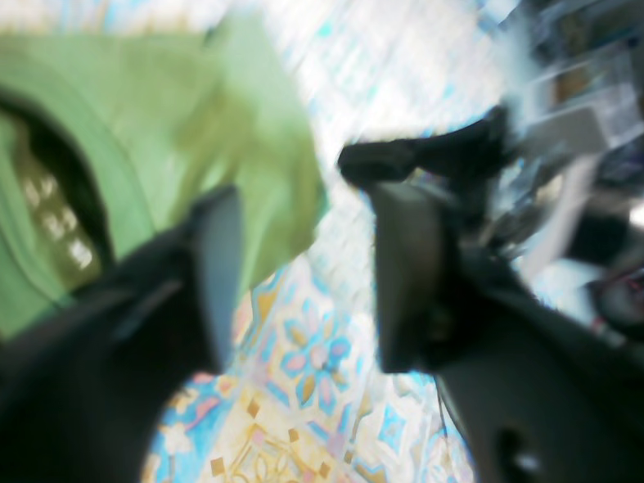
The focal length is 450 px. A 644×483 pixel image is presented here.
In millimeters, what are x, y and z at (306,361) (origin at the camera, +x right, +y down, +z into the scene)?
(-10, 77, 286)

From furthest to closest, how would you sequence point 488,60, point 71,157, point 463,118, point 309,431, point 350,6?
point 488,60
point 463,118
point 350,6
point 309,431
point 71,157

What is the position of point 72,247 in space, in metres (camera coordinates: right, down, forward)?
(-0.109, 0.003, 0.194)

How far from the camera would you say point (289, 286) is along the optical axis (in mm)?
293

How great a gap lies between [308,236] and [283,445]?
136mm

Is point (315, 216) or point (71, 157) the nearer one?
point (71, 157)

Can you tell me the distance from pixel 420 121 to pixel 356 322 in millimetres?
287

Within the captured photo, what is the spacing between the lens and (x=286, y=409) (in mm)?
265

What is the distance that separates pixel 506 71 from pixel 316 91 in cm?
65.5

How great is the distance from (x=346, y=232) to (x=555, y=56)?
127.7 cm

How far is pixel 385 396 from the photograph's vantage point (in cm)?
33.5

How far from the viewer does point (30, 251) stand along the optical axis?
0.181 metres

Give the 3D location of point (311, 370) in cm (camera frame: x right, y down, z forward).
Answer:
(-0.7, 8.3, 28.8)

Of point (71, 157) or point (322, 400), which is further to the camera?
point (322, 400)

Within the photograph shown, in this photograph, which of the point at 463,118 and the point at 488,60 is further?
the point at 488,60

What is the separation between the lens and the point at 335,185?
14.13 inches

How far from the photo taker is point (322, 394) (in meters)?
0.290

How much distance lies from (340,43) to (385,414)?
33.7 cm

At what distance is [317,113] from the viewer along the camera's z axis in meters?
0.373

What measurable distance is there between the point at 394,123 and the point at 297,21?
0.144 meters

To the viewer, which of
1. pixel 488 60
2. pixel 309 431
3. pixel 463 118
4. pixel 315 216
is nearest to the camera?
pixel 309 431

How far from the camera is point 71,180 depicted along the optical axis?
0.638ft

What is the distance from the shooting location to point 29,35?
0.212 metres
